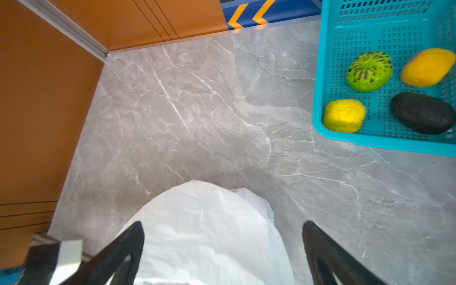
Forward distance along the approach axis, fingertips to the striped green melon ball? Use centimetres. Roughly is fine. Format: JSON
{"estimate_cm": 26}
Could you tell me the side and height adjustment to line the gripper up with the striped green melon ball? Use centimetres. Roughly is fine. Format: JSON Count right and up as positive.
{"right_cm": 28, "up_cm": 6}
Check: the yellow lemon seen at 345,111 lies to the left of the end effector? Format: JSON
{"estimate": false}
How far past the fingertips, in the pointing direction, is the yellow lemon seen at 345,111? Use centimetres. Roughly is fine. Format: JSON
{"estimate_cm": 23}
